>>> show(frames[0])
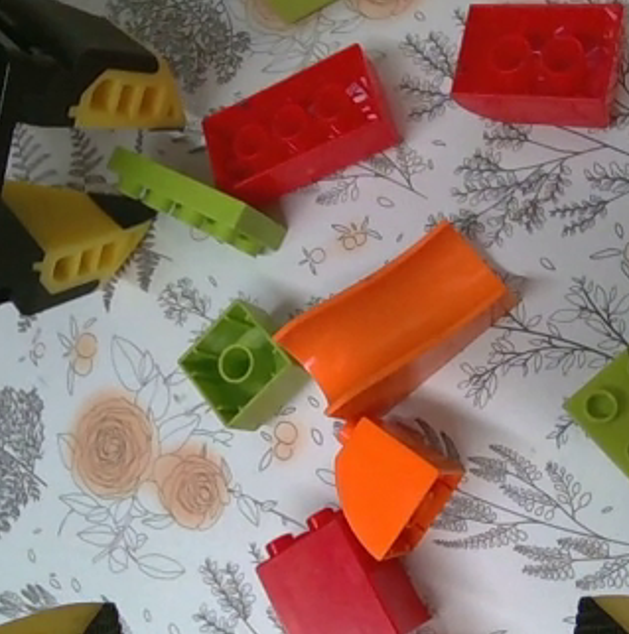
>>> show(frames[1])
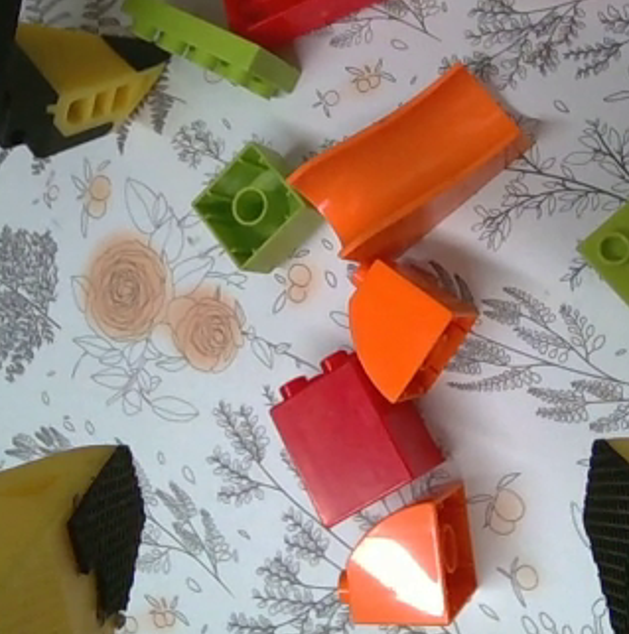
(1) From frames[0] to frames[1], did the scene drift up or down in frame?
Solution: up
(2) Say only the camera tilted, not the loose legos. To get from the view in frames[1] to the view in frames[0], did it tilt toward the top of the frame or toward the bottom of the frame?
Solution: toward the top of the frame
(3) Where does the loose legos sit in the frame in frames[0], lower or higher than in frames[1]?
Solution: lower
